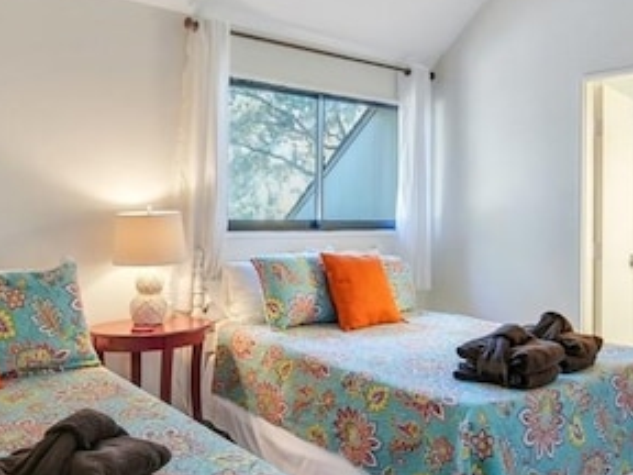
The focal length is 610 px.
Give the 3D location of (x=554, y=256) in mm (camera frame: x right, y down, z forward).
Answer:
(1453, 111, 3625)

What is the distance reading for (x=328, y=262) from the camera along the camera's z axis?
10.7 ft

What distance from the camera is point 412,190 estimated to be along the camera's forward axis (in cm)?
426

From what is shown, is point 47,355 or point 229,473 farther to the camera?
point 47,355

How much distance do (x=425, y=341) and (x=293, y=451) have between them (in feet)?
2.50

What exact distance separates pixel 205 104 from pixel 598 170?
2337 mm

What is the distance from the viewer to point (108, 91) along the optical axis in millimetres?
3141

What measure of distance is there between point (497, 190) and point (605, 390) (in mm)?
1929

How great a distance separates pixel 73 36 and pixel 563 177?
2.80 metres

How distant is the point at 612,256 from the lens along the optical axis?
3.67 metres

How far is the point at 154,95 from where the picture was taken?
328cm

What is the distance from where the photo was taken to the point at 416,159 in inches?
169

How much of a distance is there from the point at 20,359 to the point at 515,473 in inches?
69.2

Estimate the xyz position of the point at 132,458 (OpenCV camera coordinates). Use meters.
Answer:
(-0.37, 0.45, 1.27)

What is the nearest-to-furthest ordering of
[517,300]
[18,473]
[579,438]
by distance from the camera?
[18,473], [579,438], [517,300]

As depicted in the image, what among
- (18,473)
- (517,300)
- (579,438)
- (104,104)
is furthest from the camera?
(517,300)

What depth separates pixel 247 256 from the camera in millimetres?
3708

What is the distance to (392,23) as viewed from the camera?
3.96 meters

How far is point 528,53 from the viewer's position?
3.76 m

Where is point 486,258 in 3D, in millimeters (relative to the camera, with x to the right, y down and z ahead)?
(1162, 139, 4068)

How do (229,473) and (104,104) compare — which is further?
(104,104)

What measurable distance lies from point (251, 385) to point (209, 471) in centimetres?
146

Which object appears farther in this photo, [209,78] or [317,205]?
[317,205]
